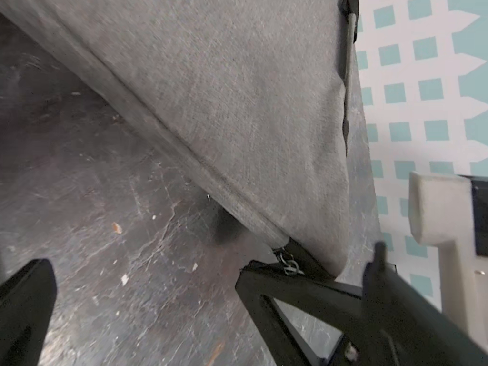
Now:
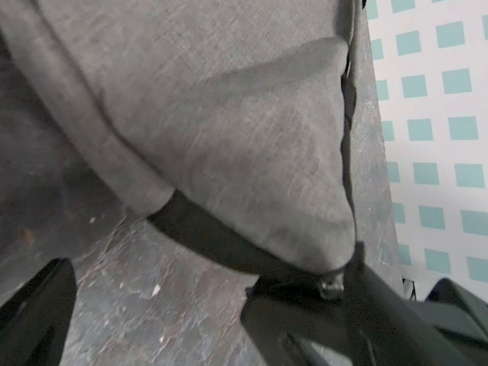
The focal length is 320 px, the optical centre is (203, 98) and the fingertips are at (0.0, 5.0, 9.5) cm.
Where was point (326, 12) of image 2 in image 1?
[328, 62]
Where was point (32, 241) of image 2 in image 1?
[120, 232]
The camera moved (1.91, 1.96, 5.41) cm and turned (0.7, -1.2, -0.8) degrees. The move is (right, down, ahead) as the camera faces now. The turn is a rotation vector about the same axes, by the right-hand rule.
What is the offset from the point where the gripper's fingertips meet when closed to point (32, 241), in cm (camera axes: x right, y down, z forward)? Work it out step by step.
In image 1: (120, 232)
Lens distortion: small
Corrected for the turn = (120, 232) rotated by (-0.7, 1.2, 0.8) degrees = (125, 235)
Disparity in x = 125 - 32 = 93 px
Pixels from centre = 125 - 203 = -78 px
Depth = (focal length * move right - pixels from centre * move ahead) / disparity = (320 * 1.91 - (-78) * 5.41) / 93 = (611.2 - (-421.98)) / 93 = 1033.18 / 93 = 11.1 cm
Right of the camera: about -6.0 cm
Down from the camera: about 4.6 cm
Offset = (right, down, depth) - fingertips = (-6.0, 4.6, 11.1) - (0.0, 5.0, 9.5) = (-6.0, -0.4, 1.6) cm
If I closed now, would that point be between the fingertips? no
